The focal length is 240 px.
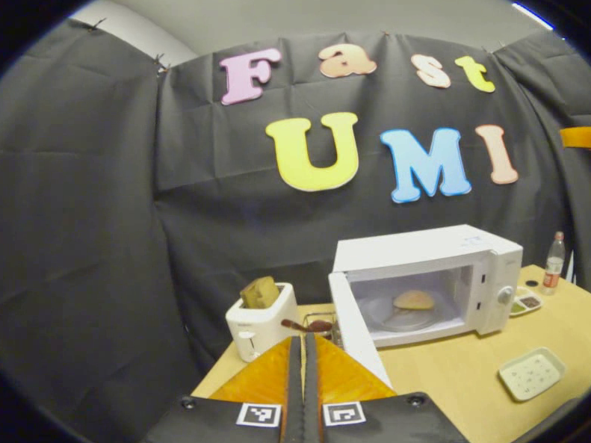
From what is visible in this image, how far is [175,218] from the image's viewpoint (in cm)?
87.5

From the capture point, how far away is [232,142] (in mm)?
883

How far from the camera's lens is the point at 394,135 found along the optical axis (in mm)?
834

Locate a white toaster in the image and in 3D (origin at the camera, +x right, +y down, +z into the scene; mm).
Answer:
(261, 323), at (-76, 250, 469)

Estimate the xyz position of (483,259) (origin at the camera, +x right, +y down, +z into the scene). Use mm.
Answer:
(404, 89, 392)

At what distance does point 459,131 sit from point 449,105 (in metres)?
0.15

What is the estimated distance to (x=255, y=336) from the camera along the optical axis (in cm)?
47.4

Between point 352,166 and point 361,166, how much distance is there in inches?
1.55

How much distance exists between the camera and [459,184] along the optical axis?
80.2cm

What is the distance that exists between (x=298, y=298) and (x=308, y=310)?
91 millimetres

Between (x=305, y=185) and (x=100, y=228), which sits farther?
(x=305, y=185)

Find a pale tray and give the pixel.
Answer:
(530, 373)

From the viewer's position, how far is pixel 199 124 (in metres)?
0.91

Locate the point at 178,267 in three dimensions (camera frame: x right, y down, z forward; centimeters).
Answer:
(-48.0, 21.1, 88.0)

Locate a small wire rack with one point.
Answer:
(333, 321)

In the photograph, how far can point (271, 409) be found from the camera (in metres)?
0.06

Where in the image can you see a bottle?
(554, 263)

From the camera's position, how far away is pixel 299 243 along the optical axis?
0.84 meters

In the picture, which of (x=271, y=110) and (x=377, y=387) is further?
(x=271, y=110)

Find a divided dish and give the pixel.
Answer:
[525,301]

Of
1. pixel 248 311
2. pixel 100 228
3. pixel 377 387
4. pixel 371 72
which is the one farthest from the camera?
pixel 371 72

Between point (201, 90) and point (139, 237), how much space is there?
81.0cm

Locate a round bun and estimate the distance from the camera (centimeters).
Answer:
(414, 299), 59.7 centimeters
